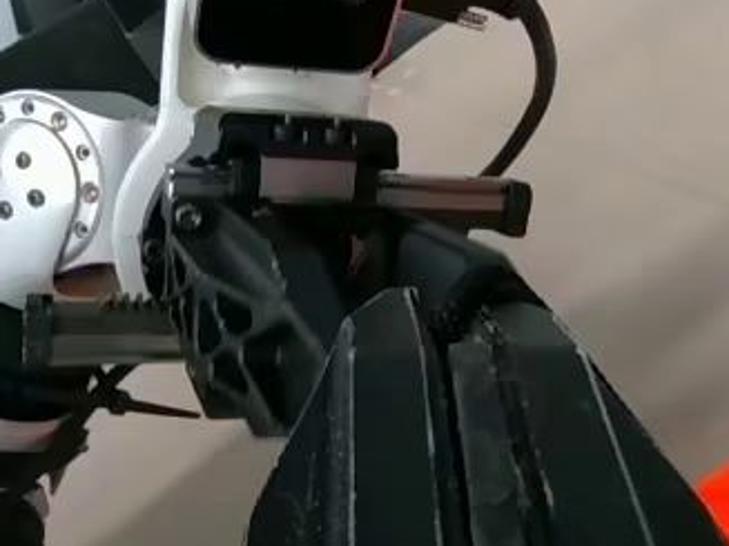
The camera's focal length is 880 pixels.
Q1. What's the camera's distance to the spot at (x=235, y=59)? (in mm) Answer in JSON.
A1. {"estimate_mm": 177}

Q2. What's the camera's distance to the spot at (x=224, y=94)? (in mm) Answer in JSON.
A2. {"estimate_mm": 184}

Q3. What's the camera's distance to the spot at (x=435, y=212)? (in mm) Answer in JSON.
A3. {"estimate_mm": 176}

